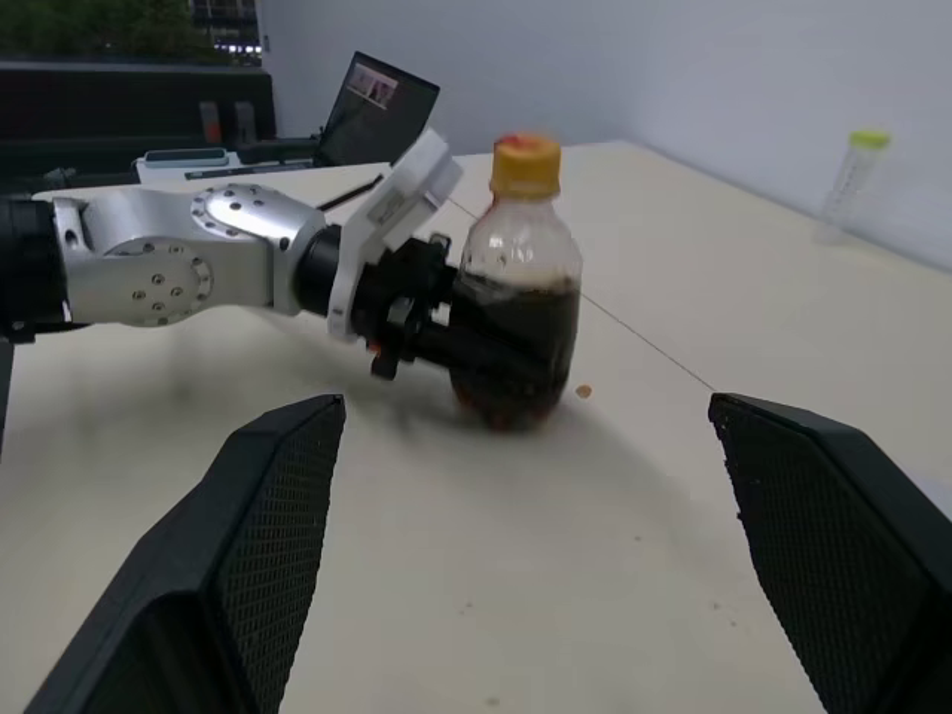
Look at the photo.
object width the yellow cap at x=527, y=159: 3.2 cm.
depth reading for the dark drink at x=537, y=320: 29.9 cm.
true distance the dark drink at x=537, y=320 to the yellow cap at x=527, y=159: 7.8 cm.
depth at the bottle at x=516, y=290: 29.2 cm.
